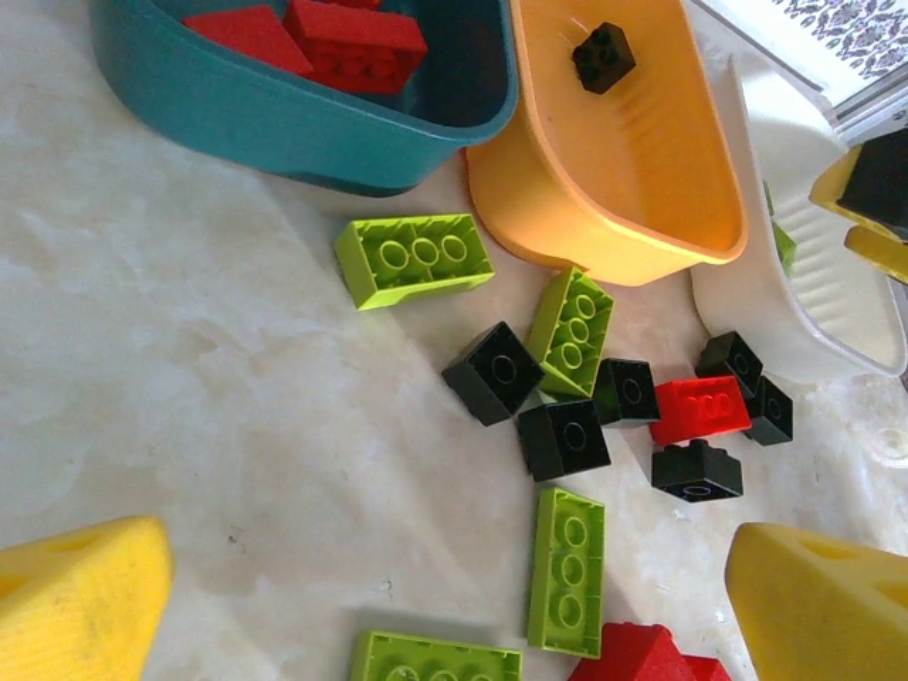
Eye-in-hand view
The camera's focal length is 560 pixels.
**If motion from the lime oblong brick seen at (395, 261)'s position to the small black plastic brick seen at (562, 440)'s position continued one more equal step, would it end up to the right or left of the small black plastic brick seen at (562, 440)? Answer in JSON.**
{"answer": "right"}

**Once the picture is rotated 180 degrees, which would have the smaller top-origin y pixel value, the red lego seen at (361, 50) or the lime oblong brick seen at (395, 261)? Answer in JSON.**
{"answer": "the lime oblong brick"}

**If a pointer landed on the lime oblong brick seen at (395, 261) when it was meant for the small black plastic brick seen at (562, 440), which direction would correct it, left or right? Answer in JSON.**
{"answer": "right"}

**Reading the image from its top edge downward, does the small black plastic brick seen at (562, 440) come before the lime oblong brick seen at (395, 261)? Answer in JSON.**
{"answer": "no"}

